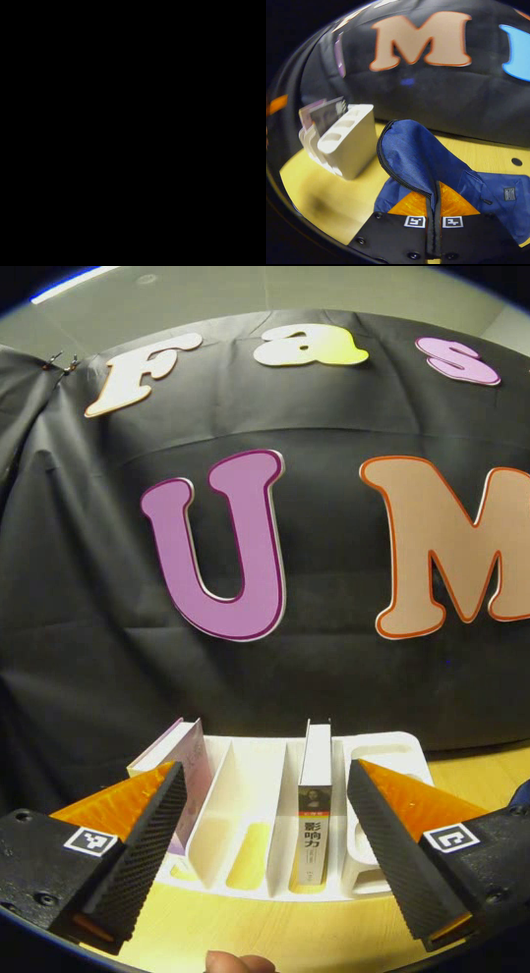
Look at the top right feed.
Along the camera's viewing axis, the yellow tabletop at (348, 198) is 10.4 inches out.
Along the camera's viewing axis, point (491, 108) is 12.2 inches out.
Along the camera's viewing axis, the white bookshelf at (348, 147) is 12.1 inches out.
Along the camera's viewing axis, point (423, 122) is 19.3 inches out.
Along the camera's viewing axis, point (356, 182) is 12.5 inches out.
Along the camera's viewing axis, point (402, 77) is 15.5 inches out.
